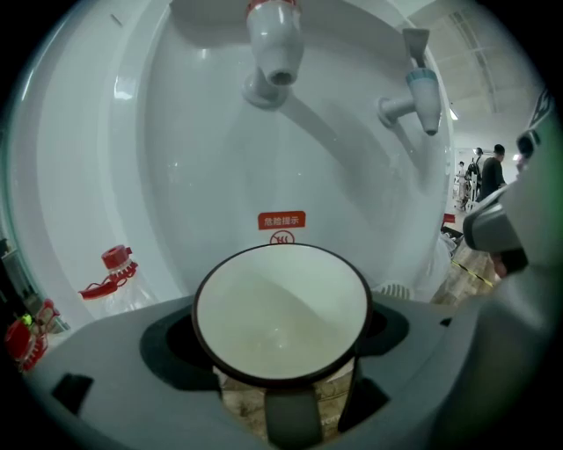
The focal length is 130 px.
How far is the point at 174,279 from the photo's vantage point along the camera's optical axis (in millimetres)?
80

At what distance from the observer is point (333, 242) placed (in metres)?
0.099

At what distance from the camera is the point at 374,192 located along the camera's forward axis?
0.094m

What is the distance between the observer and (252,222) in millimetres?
82

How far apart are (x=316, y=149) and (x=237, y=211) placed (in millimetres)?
63

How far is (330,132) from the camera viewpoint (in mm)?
74

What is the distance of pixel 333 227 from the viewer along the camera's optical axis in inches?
3.74

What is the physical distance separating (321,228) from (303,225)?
14 millimetres

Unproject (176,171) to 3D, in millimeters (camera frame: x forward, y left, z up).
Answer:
(62, 61, 31)

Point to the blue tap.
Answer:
(424, 92)

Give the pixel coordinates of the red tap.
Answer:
[274, 41]

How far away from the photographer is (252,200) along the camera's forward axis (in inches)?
3.07

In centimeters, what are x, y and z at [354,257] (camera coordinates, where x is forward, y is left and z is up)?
(10.9, -6.7, -3.0)

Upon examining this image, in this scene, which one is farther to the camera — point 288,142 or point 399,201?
point 399,201

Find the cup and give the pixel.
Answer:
[282,308]

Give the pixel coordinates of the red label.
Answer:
[282, 221]

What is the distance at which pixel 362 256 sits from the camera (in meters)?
0.111

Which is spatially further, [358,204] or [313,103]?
[358,204]

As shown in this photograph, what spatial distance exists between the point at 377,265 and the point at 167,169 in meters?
0.196

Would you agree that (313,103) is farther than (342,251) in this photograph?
No

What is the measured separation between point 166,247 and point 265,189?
0.254ft
